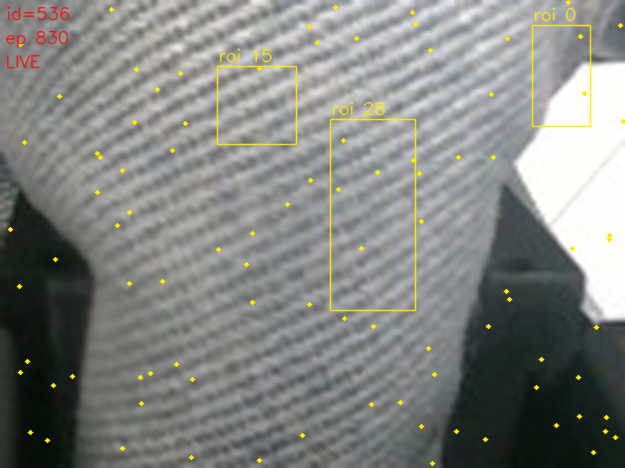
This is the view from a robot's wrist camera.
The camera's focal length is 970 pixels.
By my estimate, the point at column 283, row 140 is 70 mm from the camera.
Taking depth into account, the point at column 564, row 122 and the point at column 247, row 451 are 312 mm apart.
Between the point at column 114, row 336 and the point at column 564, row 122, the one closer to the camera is the point at column 114, row 336.
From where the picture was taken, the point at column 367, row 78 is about 70 mm away.
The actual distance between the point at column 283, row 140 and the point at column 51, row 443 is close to 34 mm.
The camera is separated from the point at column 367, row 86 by 70 mm.
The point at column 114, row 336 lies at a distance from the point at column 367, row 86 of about 27 mm.
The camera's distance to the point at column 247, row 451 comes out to 75 mm.
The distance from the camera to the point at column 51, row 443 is 81 mm.
